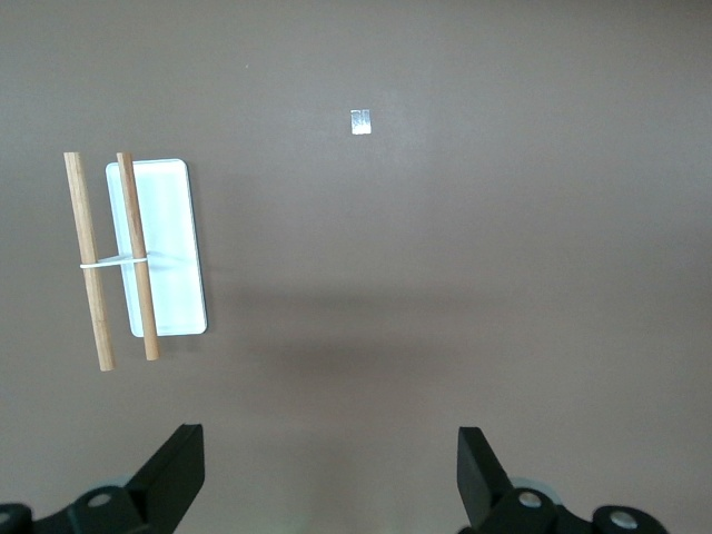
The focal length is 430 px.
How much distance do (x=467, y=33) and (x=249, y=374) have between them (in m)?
0.54

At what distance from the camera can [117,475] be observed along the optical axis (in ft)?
2.12

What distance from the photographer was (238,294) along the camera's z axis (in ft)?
1.95

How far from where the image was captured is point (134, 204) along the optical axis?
18.73 inches

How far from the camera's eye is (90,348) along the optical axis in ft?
2.00

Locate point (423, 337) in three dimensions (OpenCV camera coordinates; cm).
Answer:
(8.9, 9.2, 60.3)

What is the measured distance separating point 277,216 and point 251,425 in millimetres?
307

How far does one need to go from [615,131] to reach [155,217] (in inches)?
24.19

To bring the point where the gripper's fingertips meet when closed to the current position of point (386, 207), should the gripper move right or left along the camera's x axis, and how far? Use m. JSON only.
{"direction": "right", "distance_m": 0.046}

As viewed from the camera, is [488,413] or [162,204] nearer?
[162,204]

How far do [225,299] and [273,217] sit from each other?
0.13 meters

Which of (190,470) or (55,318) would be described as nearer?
(190,470)

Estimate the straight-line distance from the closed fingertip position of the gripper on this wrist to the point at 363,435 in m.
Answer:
0.50

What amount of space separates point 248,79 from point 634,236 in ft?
1.80

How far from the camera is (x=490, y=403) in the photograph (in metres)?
0.62

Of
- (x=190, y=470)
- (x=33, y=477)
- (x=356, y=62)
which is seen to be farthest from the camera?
(x=33, y=477)

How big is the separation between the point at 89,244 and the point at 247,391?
0.29 m

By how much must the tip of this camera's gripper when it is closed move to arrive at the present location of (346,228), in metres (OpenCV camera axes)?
(-0.007, -0.120, 0.414)

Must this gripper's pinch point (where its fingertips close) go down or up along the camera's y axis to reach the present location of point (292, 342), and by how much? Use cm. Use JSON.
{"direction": "down", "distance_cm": 3.7}

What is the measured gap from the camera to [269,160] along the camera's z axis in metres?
0.56

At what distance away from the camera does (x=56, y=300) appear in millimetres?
598

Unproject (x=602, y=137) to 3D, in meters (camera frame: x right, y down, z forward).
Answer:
(0.315, -0.174, 0.555)

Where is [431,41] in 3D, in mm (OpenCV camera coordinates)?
(90, -288, 537)

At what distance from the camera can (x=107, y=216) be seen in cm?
57.8

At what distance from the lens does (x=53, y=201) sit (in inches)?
22.64

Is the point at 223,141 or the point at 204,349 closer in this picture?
the point at 223,141

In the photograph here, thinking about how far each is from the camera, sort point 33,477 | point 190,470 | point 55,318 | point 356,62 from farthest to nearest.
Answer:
point 33,477, point 55,318, point 356,62, point 190,470
